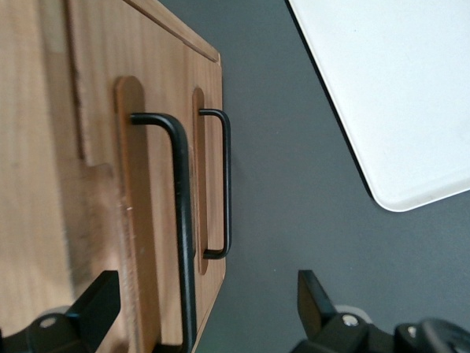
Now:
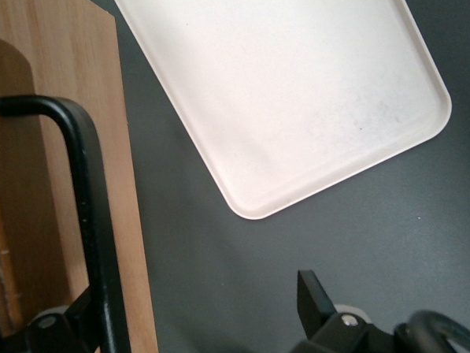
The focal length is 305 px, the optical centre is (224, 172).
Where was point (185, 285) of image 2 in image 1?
[316, 267]
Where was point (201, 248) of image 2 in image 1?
[338, 235]
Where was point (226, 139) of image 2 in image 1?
[378, 137]
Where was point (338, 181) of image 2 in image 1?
out of view
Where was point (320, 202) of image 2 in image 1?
[462, 200]
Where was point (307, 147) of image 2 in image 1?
[457, 149]
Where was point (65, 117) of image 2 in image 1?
moved
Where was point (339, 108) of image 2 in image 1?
out of view
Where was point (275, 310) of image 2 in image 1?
[401, 296]
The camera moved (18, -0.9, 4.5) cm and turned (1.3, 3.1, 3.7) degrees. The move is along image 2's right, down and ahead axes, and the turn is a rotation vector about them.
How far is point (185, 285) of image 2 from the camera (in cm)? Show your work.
Match in image 1: (316, 267)
Lens distortion: small
With the camera's turn undone = (316, 267) rotated by (-1.3, -3.1, -3.7) degrees = (305, 268)
Parallax in x = 305 - 185 = 120 px
Pixels from centre = 305 - 224 = 81 px
Depth = (focal length * move right - pixels from centre * move ahead) / parallax = (305 * 18 - 81 * 4.5) / 120 = (5490 - 364.5) / 120 = 5125.5 / 120 = 42.7 cm
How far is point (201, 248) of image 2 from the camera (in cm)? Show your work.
Match in image 1: (338, 235)
Lens distortion: small
With the camera's turn undone = (338, 235) rotated by (-1.3, -3.1, -3.7) degrees = (324, 234)
Parallax in x = 324 - 201 = 123 px
Pixels from centre = 324 - 224 = 100 px
Depth = (focal length * move right - pixels from centre * move ahead) / parallax = (305 * 18 - 100 * 4.5) / 123 = (5490 - 450) / 123 = 5040 / 123 = 41.0 cm
